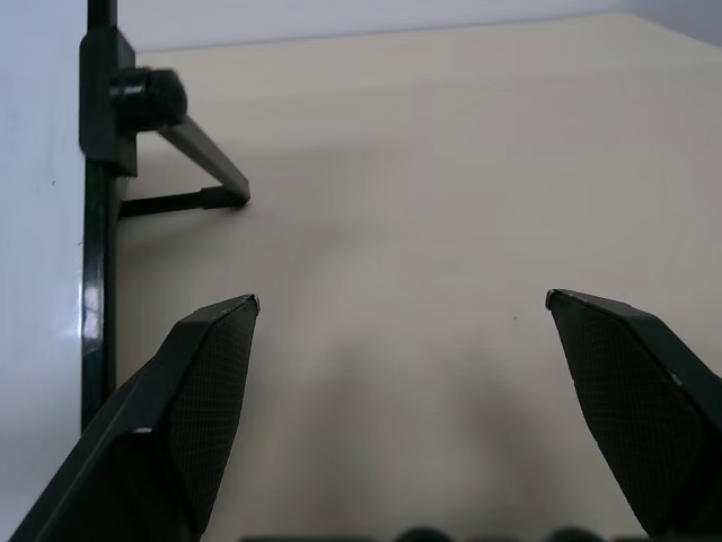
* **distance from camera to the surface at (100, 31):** 118 millimetres
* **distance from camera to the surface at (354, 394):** 136 millimetres
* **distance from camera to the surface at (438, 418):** 133 millimetres
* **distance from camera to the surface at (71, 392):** 102 millimetres
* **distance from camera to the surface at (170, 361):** 68 millimetres
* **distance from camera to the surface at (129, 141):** 118 millimetres
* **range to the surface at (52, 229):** 111 millimetres
